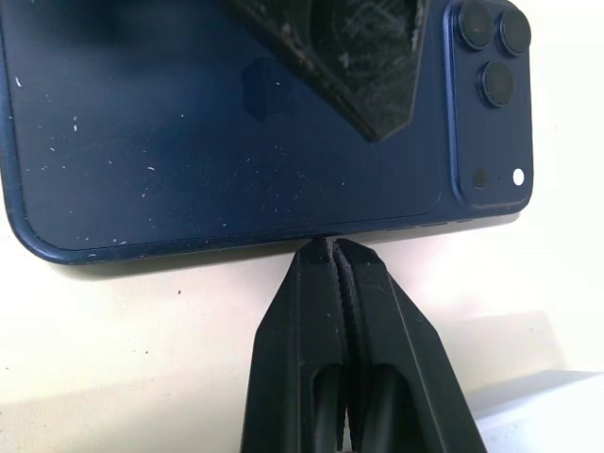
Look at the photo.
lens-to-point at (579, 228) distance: 164 mm
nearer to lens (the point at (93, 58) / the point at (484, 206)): The point at (93, 58)
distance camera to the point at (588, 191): 172 mm
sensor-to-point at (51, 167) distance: 80 mm
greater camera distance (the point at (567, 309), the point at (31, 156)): The point at (567, 309)
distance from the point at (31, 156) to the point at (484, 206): 137 mm
